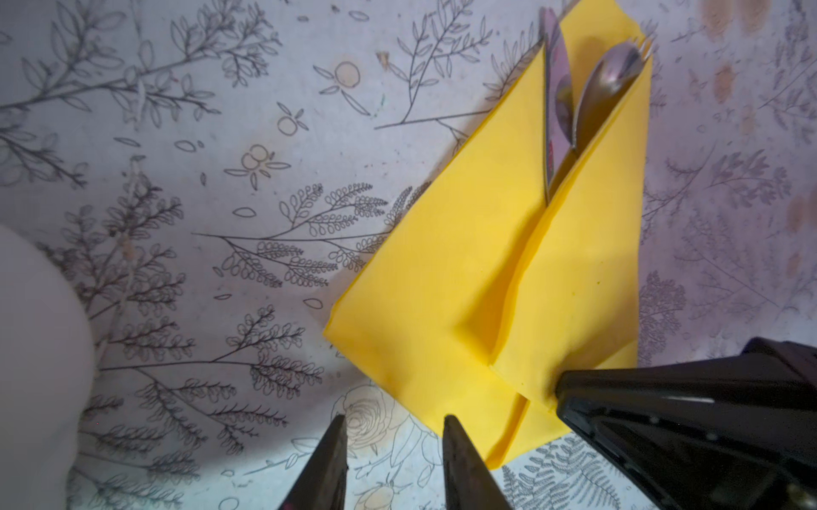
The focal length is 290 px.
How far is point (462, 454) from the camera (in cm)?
7.5
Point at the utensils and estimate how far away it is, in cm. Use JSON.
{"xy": [605, 84], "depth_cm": 12.5}
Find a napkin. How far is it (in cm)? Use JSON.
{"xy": [441, 287], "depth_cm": 11.8}
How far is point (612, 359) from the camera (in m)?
0.150
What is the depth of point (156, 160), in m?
0.085
